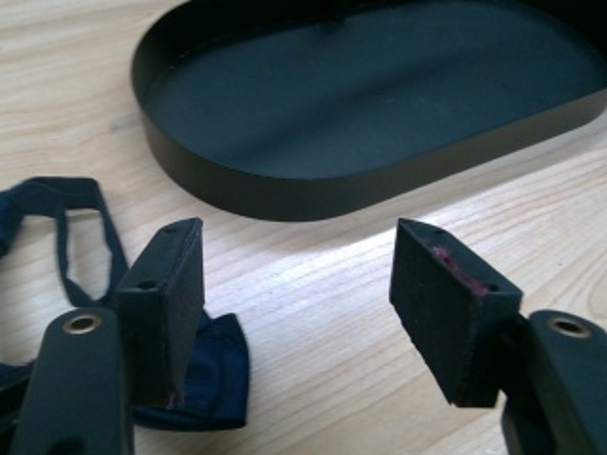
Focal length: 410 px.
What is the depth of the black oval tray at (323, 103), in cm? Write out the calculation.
True span: about 24.6 cm
Edges: (143, 109), (602, 109)
Span in pixels = 602 - 143 = 459 px
Depth = focal length * true span / span in pixels = 410 * 24.6 / 459 = 22.0 cm
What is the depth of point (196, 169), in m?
0.174
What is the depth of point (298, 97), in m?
0.231
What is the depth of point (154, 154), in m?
0.199
